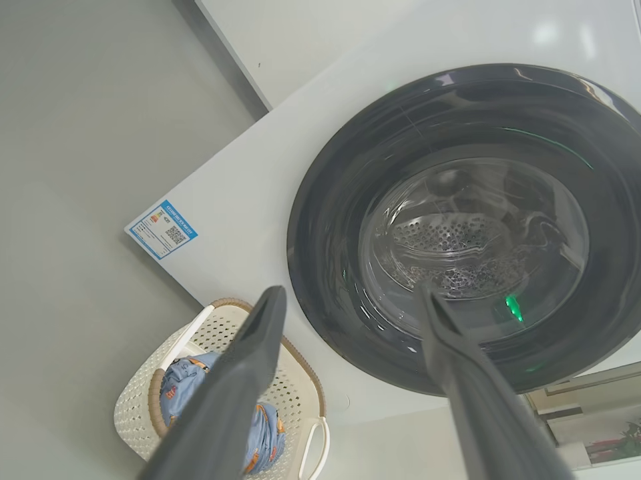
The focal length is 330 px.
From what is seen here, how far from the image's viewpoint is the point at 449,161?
393 millimetres

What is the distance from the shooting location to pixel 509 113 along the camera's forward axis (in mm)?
321

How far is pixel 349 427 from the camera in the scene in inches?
32.29

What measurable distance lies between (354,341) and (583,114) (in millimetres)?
404

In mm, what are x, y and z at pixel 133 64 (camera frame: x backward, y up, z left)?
(-779, 402, 427)

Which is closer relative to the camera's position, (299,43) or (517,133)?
(517,133)

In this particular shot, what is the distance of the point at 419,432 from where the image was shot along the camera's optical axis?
3.635 ft

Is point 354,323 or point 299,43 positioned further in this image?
point 299,43

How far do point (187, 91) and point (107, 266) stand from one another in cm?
57.5

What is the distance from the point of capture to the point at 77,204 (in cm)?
54.0

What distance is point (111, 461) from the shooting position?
0.412 m

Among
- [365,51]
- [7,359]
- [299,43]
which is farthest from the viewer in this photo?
[299,43]

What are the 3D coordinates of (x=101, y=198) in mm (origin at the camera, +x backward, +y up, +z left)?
(-575, 70, 372)

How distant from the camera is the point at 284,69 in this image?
2.854 ft

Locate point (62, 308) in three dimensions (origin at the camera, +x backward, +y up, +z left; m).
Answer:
(-0.455, -0.094, 0.353)

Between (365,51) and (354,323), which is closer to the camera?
(365,51)

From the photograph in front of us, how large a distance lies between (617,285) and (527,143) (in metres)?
0.218

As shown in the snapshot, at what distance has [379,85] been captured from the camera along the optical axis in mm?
344

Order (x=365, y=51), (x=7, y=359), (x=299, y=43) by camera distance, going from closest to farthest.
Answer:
(x=365, y=51)
(x=7, y=359)
(x=299, y=43)

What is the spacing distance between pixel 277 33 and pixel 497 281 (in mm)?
764

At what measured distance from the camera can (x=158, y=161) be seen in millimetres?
715

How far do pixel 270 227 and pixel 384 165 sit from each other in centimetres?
18.4

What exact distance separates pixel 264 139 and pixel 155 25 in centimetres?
78.2
